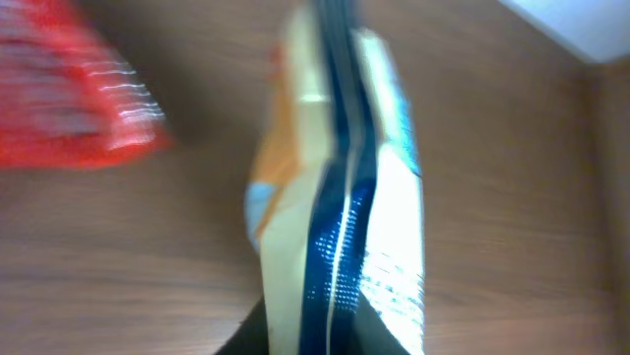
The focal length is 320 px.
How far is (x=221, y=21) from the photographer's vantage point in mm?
244

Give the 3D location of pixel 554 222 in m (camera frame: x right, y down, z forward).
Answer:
(0.352, 0.066, 0.459)

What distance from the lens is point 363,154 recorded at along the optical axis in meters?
0.08

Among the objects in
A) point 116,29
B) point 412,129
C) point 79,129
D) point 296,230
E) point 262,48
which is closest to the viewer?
point 296,230

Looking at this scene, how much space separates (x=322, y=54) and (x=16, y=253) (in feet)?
0.61

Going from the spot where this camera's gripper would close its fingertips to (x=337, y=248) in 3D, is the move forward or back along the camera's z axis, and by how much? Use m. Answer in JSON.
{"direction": "back", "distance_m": 0.024}

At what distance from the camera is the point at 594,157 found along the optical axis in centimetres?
57.5

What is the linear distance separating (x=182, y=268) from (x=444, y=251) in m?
0.25

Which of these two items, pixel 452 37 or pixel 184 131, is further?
pixel 452 37

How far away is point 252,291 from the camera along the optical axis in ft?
0.72

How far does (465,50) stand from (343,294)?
1.431 feet

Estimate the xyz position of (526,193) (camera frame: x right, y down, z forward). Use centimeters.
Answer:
(29.1, 2.3, 43.0)

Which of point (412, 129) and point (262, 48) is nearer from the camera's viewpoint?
point (262, 48)

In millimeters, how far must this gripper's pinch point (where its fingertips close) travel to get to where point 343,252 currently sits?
31

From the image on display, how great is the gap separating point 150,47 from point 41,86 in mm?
81

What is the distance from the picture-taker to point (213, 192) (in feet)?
0.72

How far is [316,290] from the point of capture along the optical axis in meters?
0.07

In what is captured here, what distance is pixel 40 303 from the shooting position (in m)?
0.17

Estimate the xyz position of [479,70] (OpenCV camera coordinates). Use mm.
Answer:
(223, -141, 422)

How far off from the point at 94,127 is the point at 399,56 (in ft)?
0.96

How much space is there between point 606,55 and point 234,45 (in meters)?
0.69

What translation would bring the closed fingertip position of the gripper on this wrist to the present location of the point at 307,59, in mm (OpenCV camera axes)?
(-1, -70, 1)

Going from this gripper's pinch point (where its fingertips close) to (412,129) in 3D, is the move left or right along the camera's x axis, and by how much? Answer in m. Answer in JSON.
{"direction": "right", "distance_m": 0.106}

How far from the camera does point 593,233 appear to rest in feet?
1.70

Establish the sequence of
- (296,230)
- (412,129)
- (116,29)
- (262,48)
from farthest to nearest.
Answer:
(412,129), (262,48), (116,29), (296,230)

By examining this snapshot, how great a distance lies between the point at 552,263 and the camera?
0.43 m

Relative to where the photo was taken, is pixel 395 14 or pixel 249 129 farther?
pixel 395 14
